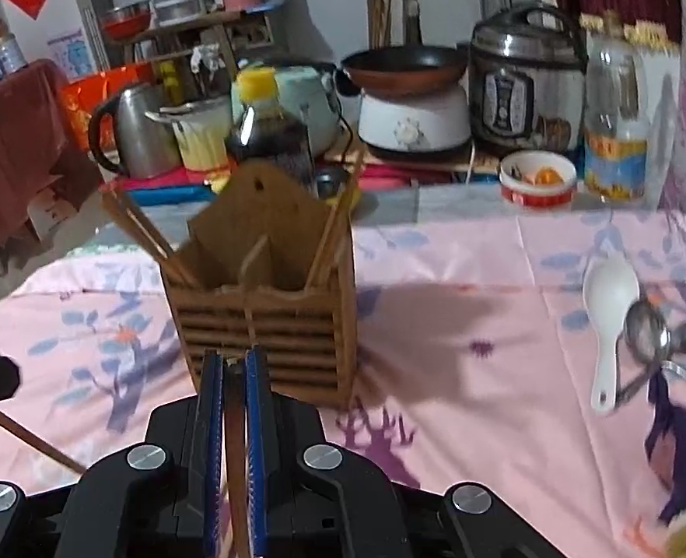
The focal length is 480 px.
> How far does the camera sit from the point at x=5, y=65? [cm]
152.3
> What's nearer the camera in this picture, the point at x=150, y=392 or the point at x=594, y=486?
point at x=594, y=486
> distance from camera to the point at x=44, y=170? [cm]
176.5
